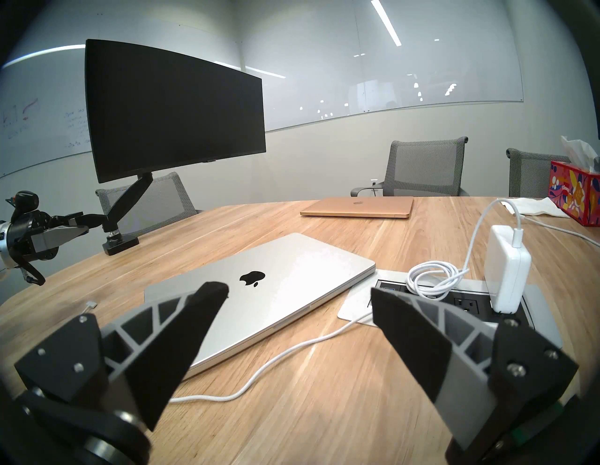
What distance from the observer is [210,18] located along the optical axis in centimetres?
209.4

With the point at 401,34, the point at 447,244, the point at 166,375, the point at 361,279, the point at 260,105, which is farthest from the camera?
the point at 401,34

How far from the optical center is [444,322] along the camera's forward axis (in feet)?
0.227

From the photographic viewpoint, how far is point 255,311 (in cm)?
26.6

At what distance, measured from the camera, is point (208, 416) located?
0.534 feet

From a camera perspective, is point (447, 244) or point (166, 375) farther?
point (447, 244)

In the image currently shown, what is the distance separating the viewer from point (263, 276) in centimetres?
34.2

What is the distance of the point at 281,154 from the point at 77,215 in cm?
252.2

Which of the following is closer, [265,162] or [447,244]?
[447,244]

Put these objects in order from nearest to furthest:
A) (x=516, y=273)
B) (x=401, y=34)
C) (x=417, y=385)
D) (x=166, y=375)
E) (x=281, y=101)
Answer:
(x=166, y=375), (x=417, y=385), (x=516, y=273), (x=401, y=34), (x=281, y=101)

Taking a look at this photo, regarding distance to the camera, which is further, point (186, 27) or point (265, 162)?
point (265, 162)

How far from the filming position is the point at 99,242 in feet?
5.054

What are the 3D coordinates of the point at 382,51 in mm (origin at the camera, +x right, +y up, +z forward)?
(816, 1687, 1935)

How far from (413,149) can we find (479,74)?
137.8cm

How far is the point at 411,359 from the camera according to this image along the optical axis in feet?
0.250

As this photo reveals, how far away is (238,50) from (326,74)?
1.191m

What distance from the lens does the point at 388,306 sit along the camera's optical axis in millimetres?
88

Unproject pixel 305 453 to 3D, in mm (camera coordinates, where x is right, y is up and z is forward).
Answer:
(6, -155, 131)

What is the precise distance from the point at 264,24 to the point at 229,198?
2098mm

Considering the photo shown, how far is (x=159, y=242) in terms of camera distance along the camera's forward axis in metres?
0.651

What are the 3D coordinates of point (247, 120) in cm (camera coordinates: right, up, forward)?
(-22.3, 49.3, 101.2)

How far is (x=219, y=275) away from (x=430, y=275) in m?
0.320

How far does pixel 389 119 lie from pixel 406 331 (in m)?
2.455
